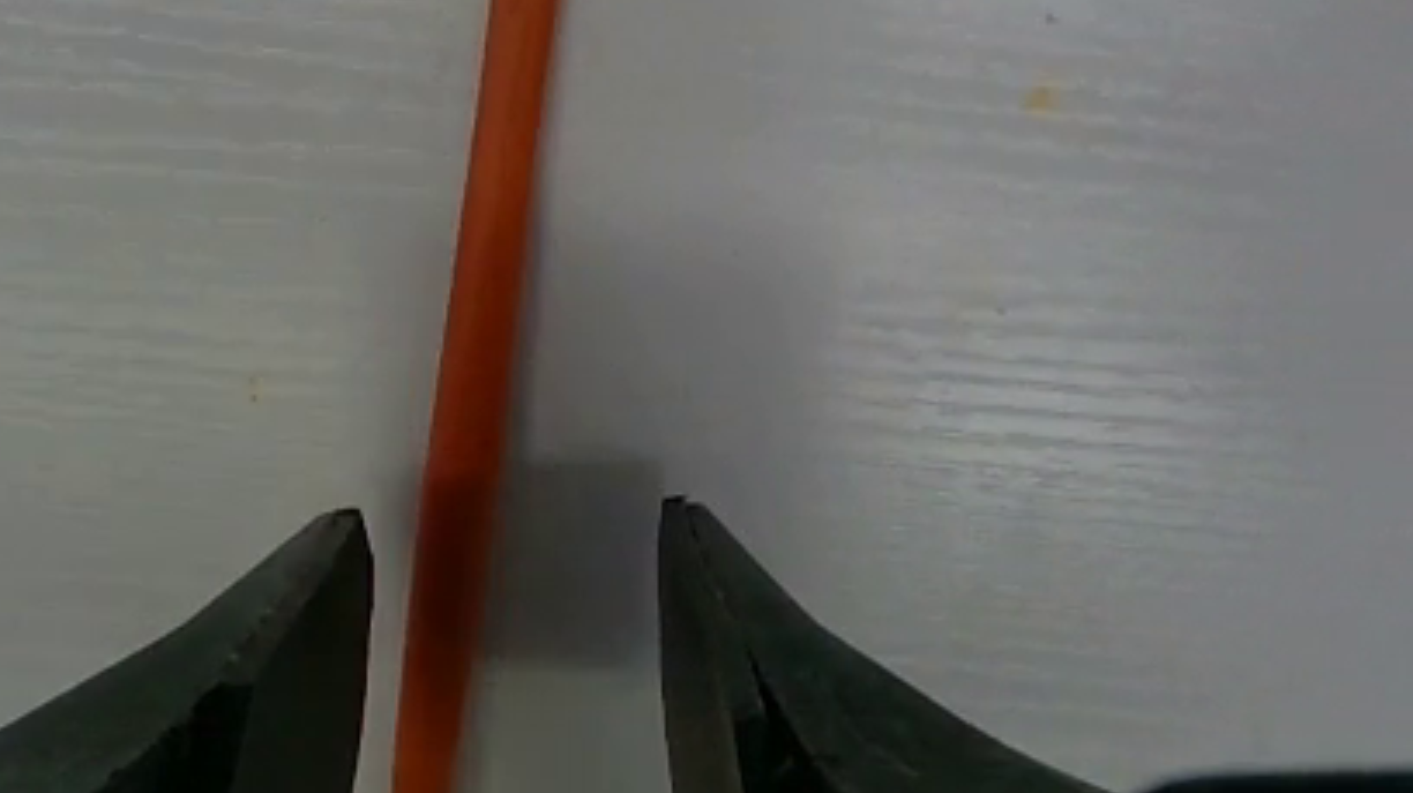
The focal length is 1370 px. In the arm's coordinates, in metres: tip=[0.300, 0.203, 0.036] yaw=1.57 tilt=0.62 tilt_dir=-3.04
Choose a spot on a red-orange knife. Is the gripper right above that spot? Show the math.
Red-orange knife: at (486, 212)
Going straight down, the gripper lands at: (523, 498)
Error right in the image ≈ -0.003 m
Error up in the image ≈ 0.034 m
Image right, in the arm's axes = (cos(yaw), sin(yaw)) = (cos(1.57), sin(1.57)) = (0.001, 1.000)
Image up, in the arm's axes = (-sin(yaw), cos(yaw)) = (-1.000, 0.001)
Move = error right * image right + error up * image up = -0.003 * (0.001, 1.000) + 0.034 * (-1.000, 0.001) = (-0.034, -0.003) m
Goal = tip + move = (0.300, 0.203) + (-0.034, -0.003) = (0.266, 0.200) m
Length of the move = sqrt((-0.034)^2 + (-0.003)^2) = 0.034 m
Lined up (within 0.02 m)? 0.034 >= 0.02, so no
